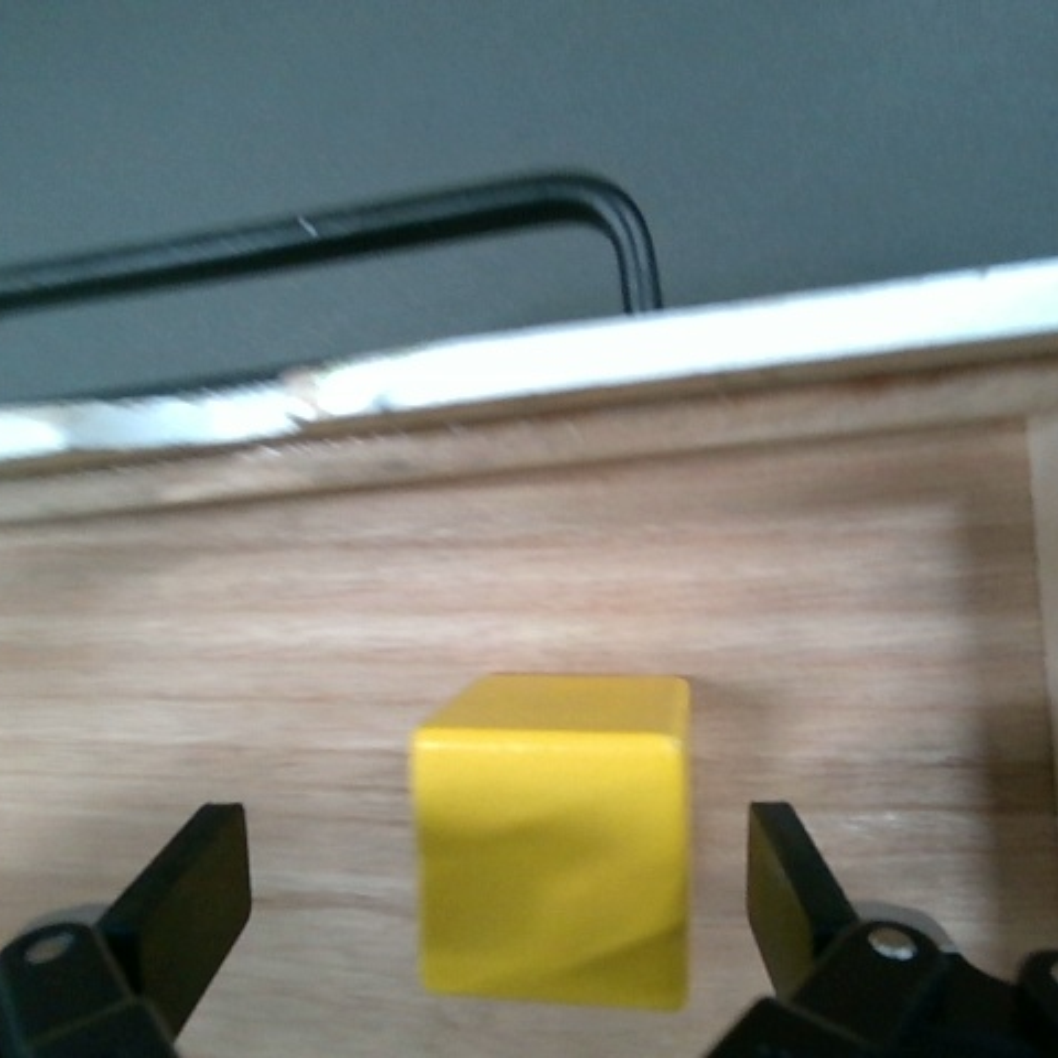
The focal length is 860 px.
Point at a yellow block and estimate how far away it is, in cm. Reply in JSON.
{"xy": [547, 776], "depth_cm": 14.1}
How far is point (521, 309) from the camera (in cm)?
30.1
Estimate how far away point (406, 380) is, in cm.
12.4
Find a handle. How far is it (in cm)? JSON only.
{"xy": [554, 197], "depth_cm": 15.6}
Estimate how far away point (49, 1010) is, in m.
0.095
